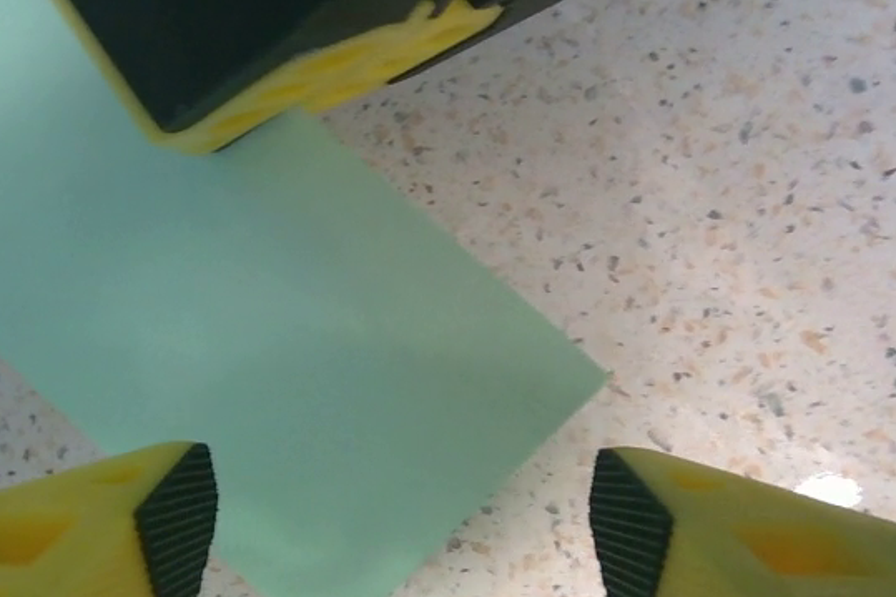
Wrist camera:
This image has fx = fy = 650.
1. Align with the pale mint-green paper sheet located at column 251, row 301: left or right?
Left
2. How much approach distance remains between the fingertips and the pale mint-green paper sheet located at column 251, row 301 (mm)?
42 mm
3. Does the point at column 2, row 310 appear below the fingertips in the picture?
No
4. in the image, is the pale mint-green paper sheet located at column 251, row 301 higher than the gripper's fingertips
Yes
